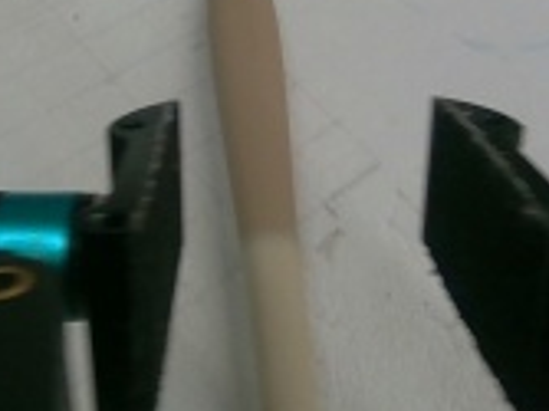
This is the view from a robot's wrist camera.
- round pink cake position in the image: no round pink cake in this image
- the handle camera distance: 21.6 centimeters
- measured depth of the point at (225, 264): 20.3 centimeters
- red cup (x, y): not in frame
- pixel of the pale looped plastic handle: not in view
